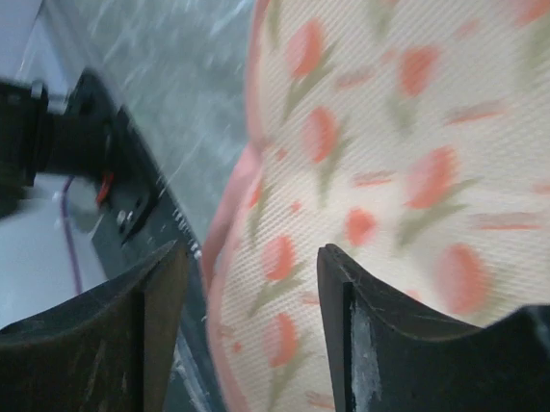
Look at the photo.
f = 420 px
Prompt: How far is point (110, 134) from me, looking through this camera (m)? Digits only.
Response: 0.400

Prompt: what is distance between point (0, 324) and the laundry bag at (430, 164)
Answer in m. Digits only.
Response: 0.650

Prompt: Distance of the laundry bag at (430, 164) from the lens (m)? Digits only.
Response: 0.198

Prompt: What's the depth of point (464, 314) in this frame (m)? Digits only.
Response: 0.184

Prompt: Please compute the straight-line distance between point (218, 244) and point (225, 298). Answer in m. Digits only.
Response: 0.047

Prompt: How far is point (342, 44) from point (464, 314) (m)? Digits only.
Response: 0.142

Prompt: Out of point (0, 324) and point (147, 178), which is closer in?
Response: point (147, 178)

